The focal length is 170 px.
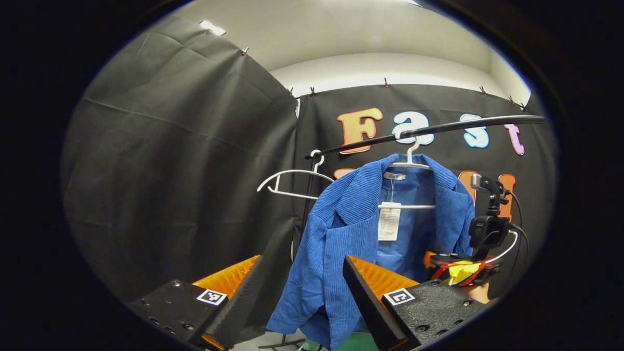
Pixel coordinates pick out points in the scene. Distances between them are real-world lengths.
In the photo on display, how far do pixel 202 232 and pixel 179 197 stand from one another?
0.18 m

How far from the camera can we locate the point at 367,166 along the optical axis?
324 millimetres

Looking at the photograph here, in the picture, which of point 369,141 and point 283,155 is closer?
point 369,141

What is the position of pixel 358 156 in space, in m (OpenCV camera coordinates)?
(0.254, -0.119, 0.875)

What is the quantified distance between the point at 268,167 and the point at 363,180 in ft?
2.17

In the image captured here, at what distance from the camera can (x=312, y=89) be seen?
1.14 meters

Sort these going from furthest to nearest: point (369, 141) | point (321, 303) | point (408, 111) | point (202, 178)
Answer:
1. point (408, 111)
2. point (202, 178)
3. point (369, 141)
4. point (321, 303)

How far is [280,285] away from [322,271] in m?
0.89

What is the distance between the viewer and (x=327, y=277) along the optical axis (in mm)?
231

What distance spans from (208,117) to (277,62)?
6.452ft

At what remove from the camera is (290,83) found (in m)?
1.83

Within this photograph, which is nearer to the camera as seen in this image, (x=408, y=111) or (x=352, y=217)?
(x=352, y=217)

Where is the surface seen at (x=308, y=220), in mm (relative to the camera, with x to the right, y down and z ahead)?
(-7, 102, 320)

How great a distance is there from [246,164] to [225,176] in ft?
0.46

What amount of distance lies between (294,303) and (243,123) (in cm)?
81.0

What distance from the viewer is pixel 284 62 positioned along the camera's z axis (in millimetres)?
1780

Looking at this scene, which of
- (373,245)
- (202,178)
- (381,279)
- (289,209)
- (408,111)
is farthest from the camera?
(289,209)

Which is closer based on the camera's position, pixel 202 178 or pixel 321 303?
pixel 321 303

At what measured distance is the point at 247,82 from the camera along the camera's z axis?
0.72m

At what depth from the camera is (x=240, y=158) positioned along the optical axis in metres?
0.71

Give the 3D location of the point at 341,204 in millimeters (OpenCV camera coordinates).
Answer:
(58, 65, 318)

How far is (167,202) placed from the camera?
15.25 inches

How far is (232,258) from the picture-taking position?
23.84 inches
